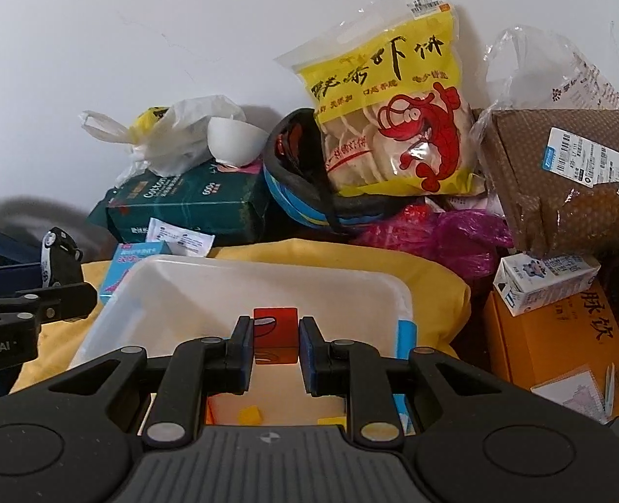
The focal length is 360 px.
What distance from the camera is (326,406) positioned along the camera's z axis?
356 millimetres

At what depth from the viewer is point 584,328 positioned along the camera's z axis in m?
0.29

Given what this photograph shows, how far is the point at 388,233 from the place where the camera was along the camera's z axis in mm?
485

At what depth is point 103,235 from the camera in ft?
2.93

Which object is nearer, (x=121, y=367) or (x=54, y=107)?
(x=121, y=367)

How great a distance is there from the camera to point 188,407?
0.211ft

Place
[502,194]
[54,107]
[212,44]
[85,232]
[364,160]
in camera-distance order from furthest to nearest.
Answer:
[85,232] → [54,107] → [212,44] → [364,160] → [502,194]

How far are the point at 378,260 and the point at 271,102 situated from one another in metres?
0.35

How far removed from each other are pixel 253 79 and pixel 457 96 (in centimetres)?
34.0

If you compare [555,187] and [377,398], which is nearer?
[377,398]

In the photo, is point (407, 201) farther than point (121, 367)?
Yes

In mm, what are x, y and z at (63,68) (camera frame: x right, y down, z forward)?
(-500, -378, 557)

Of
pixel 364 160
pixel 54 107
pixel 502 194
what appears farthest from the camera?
pixel 54 107

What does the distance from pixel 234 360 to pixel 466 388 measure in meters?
0.06

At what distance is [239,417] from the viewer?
351mm

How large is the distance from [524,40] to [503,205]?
0.24 m

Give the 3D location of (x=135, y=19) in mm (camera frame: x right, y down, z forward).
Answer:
(-296, -408, 491)

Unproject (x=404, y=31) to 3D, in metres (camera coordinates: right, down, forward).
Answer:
(0.138, -0.302, 0.428)

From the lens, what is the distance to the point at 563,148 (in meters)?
0.33

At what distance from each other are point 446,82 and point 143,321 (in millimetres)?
447

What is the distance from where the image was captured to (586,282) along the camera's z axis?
307mm

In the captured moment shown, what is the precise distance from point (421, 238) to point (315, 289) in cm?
18.1

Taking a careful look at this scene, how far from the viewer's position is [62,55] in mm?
535
